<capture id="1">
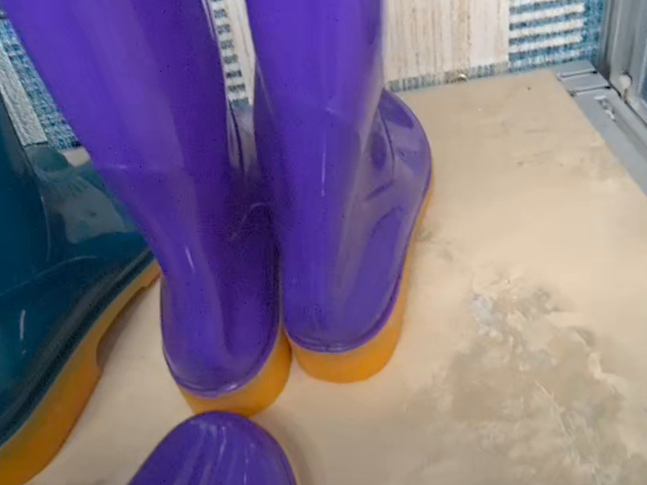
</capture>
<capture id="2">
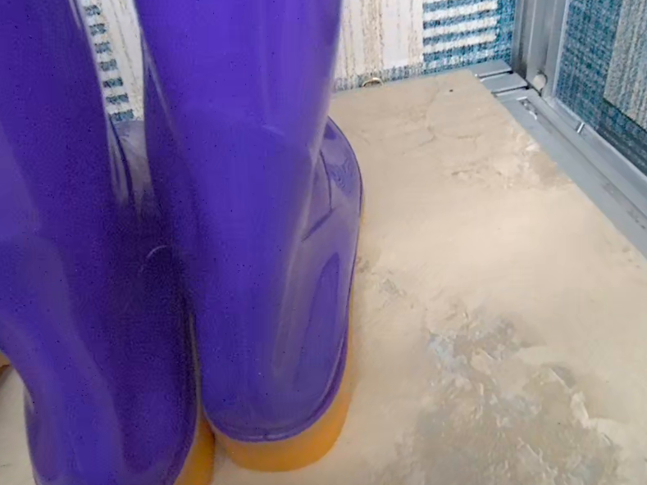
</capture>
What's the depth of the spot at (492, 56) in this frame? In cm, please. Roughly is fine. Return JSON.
{"estimate_cm": 50}
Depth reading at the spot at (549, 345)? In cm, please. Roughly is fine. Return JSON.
{"estimate_cm": 25}
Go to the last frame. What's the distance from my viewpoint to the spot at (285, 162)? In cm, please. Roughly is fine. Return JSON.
{"estimate_cm": 13}
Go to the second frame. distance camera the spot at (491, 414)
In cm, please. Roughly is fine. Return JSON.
{"estimate_cm": 23}
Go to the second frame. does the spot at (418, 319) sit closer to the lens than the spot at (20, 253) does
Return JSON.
{"estimate": false}
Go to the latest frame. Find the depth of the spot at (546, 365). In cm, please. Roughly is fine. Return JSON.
{"estimate_cm": 25}
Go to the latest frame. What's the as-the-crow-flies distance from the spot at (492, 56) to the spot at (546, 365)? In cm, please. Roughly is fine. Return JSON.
{"estimate_cm": 33}
